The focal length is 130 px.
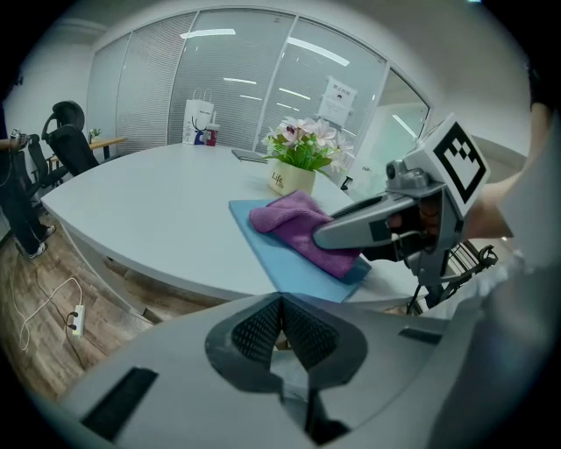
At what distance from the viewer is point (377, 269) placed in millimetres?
194

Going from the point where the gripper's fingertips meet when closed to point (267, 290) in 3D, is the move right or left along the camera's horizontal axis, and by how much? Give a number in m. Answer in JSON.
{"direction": "left", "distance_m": 0.020}

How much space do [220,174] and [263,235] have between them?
0.266m

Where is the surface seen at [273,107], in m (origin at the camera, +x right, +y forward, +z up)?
(-0.061, 1.063, 1.192)

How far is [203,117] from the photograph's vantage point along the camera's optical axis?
62.8 cm

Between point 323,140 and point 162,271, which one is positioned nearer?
point 162,271

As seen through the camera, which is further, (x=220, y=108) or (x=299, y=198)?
(x=220, y=108)

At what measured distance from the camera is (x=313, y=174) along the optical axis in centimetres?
31.9

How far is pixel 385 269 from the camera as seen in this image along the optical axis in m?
0.200

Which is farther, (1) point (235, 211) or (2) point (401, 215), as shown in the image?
(1) point (235, 211)

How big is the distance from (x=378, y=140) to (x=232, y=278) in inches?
95.57

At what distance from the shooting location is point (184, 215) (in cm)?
16.9

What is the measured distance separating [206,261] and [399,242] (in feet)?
0.733

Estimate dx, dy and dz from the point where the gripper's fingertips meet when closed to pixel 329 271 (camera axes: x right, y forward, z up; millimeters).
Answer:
(51, 38, -1)

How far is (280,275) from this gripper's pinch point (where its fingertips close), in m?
0.024

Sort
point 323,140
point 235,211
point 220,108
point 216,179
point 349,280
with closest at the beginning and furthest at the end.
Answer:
point 349,280, point 235,211, point 323,140, point 216,179, point 220,108

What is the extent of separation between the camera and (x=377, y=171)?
5.780 ft

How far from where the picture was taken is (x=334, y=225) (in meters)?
0.125

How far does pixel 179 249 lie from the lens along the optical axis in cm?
12.5

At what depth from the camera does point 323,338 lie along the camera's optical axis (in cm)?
5.5

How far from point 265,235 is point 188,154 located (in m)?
0.552

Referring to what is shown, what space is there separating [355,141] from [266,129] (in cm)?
100.6

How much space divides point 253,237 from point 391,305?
0.238 metres

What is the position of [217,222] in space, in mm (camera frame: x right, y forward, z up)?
(-89, 180, 5)

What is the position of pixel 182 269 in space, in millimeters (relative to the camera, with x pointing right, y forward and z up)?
(-95, 109, -43)

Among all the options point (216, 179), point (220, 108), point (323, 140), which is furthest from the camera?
point (220, 108)

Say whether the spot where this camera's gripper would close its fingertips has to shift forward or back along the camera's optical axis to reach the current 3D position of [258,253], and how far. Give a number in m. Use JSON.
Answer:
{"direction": "forward", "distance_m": 0.040}
